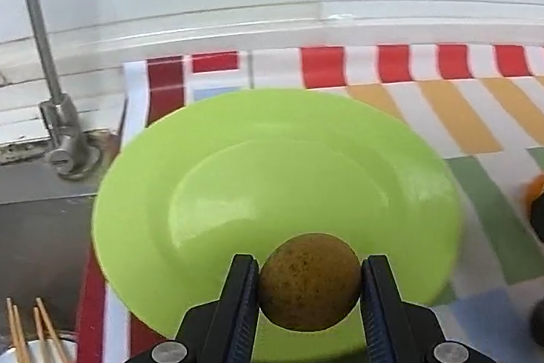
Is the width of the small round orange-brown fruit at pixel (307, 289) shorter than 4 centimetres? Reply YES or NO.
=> YES
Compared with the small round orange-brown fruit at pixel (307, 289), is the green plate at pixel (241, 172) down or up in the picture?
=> up
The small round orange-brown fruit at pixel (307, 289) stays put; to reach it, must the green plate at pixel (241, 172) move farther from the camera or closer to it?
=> closer
